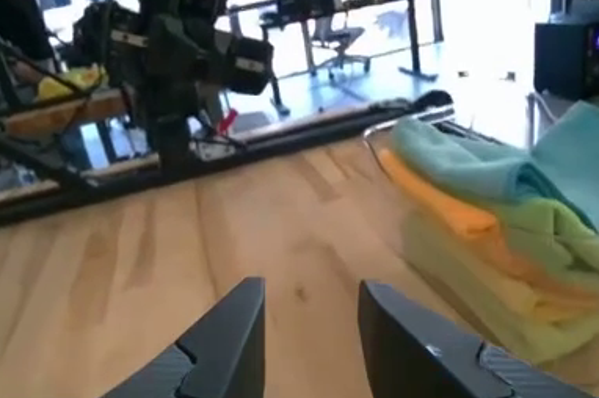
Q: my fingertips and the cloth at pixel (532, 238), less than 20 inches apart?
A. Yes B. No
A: A
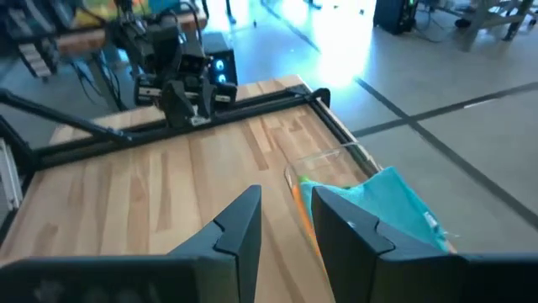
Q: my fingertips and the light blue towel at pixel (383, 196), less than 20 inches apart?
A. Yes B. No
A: A
